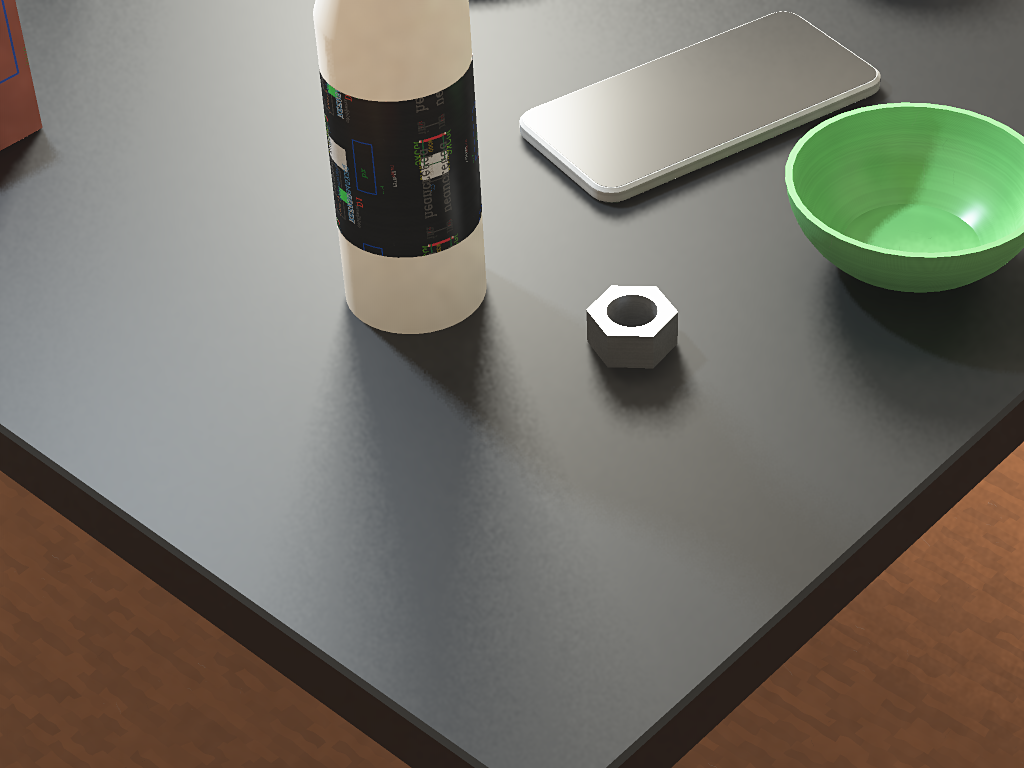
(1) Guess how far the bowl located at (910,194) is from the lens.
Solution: 0.981 metres
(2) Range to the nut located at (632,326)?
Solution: 0.932 metres
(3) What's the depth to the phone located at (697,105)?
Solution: 1.038 metres
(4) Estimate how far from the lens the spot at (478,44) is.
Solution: 1.100 metres
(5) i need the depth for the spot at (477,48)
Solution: 1.097 metres
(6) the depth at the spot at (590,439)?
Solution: 0.881 metres
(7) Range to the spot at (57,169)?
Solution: 1.035 metres
